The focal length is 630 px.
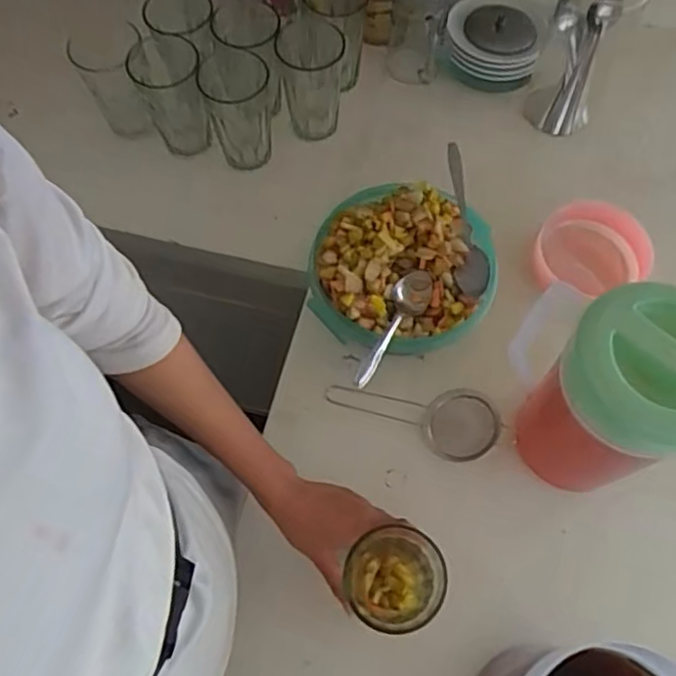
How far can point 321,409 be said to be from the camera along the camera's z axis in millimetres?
668

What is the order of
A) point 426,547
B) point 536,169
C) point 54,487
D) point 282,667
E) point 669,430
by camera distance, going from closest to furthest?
point 54,487 < point 669,430 < point 426,547 < point 282,667 < point 536,169

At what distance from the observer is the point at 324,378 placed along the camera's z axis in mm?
680

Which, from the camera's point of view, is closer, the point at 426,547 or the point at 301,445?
the point at 426,547

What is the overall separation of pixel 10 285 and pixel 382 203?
1.625ft

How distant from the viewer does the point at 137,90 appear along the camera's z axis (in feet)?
2.352

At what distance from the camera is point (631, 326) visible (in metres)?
0.452

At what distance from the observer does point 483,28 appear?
83.3cm

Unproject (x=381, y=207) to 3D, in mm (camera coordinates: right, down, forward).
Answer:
(47, -140, 684)

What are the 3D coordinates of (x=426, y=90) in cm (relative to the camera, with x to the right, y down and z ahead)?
(11.6, -32.5, 83.8)

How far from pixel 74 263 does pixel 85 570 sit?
0.154 meters

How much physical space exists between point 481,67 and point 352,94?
0.565 feet

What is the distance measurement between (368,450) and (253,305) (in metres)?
0.339

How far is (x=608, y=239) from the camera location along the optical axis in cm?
74.9

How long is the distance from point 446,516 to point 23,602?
1.476 feet

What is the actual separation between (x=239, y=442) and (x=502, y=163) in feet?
1.804

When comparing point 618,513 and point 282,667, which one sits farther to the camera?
point 618,513

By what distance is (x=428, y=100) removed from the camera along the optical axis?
2.755ft

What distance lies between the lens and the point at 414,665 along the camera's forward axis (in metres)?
0.558

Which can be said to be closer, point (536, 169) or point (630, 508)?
point (630, 508)

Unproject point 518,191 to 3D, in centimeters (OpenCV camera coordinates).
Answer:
(24.7, -20.0, 85.9)

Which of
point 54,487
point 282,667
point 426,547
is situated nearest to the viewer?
point 54,487

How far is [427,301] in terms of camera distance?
2.190 ft
